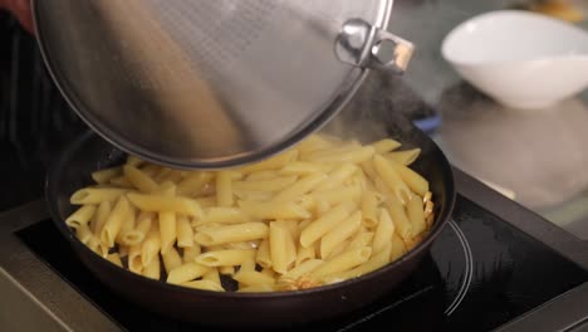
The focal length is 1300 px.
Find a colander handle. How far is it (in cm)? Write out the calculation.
Location: (372, 47)
Edges: (337, 38), (410, 58)
Size in pixels = √((410 − 337)² + (58 − 38)²) = 76 px
Physical size ≈ 4.7 cm
Depth = focal length × physical size ÷ size in pixels = 1300 × 4.7 ÷ 76 = 80.4 cm
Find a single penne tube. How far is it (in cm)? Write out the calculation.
Location: (231, 233)
Edges: (194, 238), (268, 229)
Size in pixels = √((268 − 194)² + (238 − 229)²) = 75 px
Physical size ≈ 5.3 cm
Depth = focal length × physical size ÷ size in pixels = 1300 × 5.3 ÷ 75 = 91.9 cm
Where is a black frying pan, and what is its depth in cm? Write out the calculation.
Location: (246, 302)
Edges: (65, 238), (427, 245)
Size in pixels = √((427 − 65)² + (245 − 238)²) = 362 px
Physical size ≈ 23.9 cm
Depth = focal length × physical size ÷ size in pixels = 1300 × 23.9 ÷ 362 = 85.8 cm
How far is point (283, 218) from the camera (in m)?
0.937
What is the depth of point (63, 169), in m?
0.975
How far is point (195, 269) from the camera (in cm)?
91.0
